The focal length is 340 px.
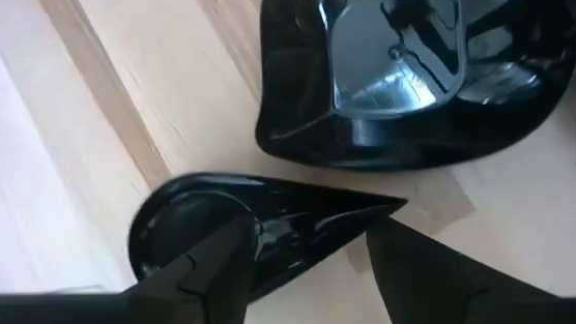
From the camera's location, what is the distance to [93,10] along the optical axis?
0.145 meters

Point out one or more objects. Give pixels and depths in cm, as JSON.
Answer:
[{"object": "teardrop plate", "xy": [189, 214], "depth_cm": 11.8}]

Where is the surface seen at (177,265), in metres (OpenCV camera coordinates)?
(-0.023, 0.021, 0.068)

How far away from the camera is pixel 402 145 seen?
0.095 meters

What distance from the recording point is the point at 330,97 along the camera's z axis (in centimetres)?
9.8

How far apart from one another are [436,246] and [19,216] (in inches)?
6.56

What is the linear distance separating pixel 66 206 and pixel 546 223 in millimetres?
185

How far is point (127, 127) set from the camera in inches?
5.48

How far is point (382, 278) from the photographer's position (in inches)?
3.69

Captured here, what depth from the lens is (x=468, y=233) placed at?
0.119m

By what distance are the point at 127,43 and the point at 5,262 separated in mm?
110

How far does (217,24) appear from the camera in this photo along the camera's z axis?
0.136 meters

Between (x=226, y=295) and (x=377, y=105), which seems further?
(x=377, y=105)

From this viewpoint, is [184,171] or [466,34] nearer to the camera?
[466,34]

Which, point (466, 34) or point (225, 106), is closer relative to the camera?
point (466, 34)

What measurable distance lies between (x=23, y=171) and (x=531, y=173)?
0.668ft

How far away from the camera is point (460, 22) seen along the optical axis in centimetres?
9.5

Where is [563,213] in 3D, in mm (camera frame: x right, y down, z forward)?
(93, 18, 115)
